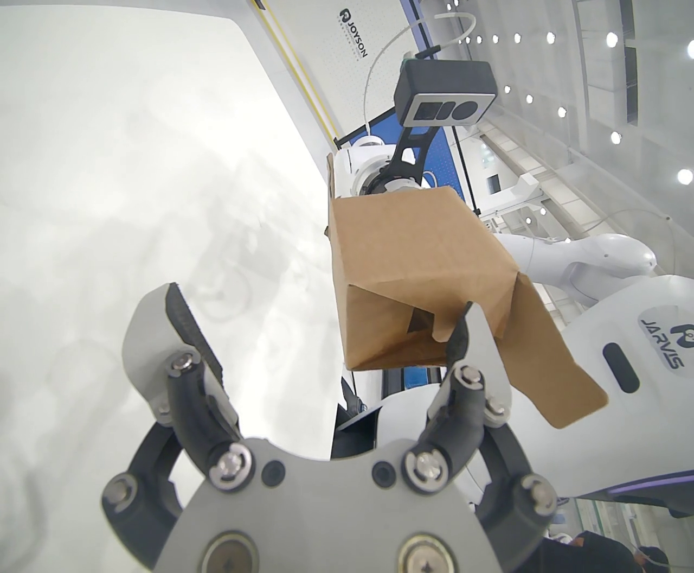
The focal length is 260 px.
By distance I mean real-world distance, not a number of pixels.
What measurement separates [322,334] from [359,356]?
31.9cm

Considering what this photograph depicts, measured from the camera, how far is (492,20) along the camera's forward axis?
4.113 m

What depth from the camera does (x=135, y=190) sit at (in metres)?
0.237

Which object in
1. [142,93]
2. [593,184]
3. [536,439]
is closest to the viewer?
[142,93]

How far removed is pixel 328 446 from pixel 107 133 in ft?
1.559

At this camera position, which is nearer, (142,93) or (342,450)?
(142,93)

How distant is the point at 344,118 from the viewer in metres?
2.759

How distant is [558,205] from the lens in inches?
168.76

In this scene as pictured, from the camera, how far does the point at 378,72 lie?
2.425m

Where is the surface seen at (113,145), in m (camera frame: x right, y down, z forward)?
(-0.203, -0.136, 0.227)

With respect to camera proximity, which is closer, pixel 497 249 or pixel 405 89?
pixel 497 249

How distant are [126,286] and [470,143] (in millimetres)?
6421

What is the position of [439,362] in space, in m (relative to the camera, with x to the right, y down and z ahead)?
(0.065, 0.043, 0.154)

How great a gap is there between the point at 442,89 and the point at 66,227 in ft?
0.944

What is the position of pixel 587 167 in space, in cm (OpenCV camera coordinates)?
(404.1, -195.6, 379.6)

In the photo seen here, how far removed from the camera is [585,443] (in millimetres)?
309

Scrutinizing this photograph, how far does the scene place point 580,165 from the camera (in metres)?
3.918

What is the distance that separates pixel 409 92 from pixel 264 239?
0.912 ft

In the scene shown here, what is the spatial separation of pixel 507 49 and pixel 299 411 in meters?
6.658

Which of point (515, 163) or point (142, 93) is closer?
point (142, 93)

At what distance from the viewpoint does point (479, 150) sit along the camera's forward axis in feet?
16.618

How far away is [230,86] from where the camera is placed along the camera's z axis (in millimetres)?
417

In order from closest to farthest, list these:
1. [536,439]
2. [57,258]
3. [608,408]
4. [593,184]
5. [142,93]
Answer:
[57,258]
[142,93]
[608,408]
[536,439]
[593,184]
